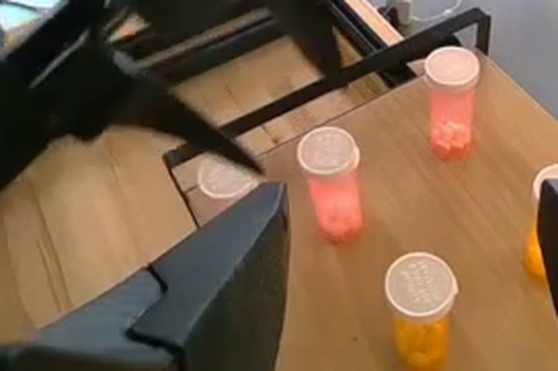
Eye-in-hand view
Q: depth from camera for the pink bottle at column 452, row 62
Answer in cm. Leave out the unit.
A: 32.6
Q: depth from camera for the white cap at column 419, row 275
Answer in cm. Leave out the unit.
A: 25.1
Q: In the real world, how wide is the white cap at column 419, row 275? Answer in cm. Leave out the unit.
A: 2.6
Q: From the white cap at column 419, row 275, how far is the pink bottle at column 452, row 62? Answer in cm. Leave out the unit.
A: 11.5
